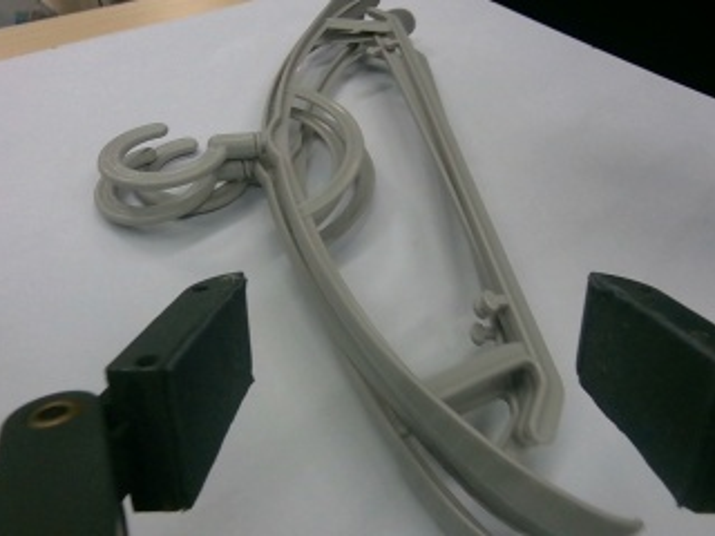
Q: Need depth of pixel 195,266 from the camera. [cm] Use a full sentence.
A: In camera coordinates, pixel 195,266 has a depth of 24.3 centimeters.
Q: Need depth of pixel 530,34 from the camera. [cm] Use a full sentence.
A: In camera coordinates, pixel 530,34 has a depth of 47.0 centimeters.
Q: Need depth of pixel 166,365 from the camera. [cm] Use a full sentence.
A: In camera coordinates, pixel 166,365 has a depth of 6.8 centimeters.
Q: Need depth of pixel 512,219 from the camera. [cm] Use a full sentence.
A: In camera coordinates, pixel 512,219 has a depth of 29.0 centimeters.
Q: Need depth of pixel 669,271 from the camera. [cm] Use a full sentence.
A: In camera coordinates, pixel 669,271 has a depth of 27.5 centimeters.
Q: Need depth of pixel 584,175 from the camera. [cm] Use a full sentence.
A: In camera coordinates, pixel 584,175 has a depth of 32.8 centimeters.
